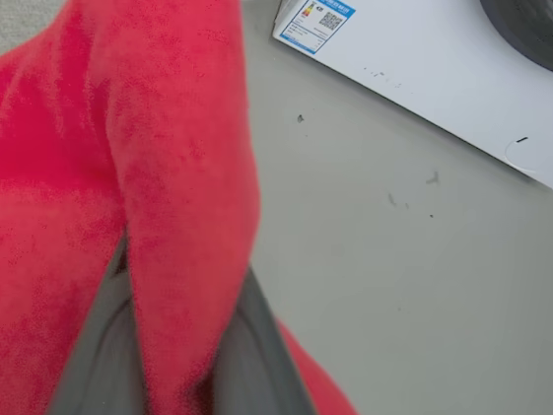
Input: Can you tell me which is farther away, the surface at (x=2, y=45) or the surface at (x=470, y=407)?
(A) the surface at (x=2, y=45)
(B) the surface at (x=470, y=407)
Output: B
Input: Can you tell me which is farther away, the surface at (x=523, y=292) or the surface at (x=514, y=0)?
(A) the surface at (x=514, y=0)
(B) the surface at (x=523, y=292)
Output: B
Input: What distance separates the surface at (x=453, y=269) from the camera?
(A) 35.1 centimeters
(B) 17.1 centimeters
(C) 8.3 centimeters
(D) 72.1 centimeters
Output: D
